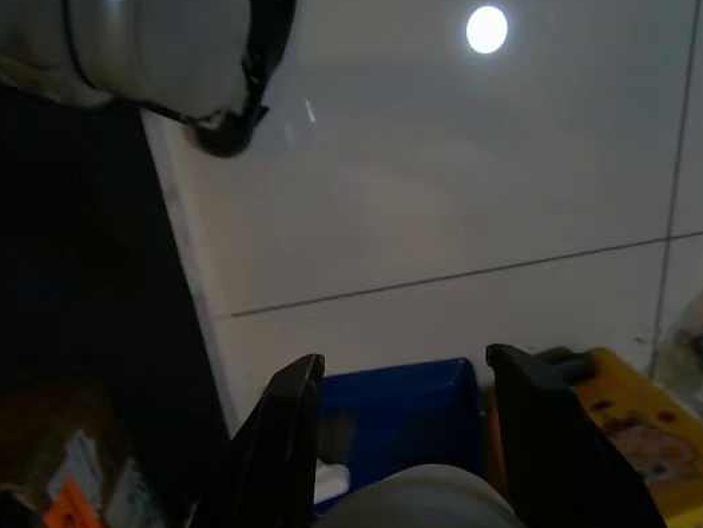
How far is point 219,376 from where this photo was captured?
0.595 metres

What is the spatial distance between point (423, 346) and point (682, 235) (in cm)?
31.8

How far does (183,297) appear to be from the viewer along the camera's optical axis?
558mm

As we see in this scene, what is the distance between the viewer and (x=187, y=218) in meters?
0.532

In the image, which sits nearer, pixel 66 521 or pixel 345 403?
pixel 66 521

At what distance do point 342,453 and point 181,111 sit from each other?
1.436 feet

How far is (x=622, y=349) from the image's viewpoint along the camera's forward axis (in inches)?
25.61

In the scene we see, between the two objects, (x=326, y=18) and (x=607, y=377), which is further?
(x=607, y=377)

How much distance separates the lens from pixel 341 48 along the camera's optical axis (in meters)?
0.499

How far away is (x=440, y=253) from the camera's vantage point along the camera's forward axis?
22.72 inches

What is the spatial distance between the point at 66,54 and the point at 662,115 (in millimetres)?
558

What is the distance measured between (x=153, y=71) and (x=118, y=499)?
0.482 metres

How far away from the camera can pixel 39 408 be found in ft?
1.705

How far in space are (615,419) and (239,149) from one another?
0.457 meters

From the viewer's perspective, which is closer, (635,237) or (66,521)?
(66,521)

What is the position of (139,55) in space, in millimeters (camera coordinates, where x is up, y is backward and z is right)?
(79, -206, -80)

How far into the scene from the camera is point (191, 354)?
0.581 metres

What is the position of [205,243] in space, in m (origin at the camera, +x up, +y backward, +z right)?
(0.020, -0.543, -0.146)

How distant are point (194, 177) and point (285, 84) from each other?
12.2cm

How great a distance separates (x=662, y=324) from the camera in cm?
64.3

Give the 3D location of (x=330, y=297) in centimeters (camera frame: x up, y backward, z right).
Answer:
(-3.6, -57.9, -2.2)
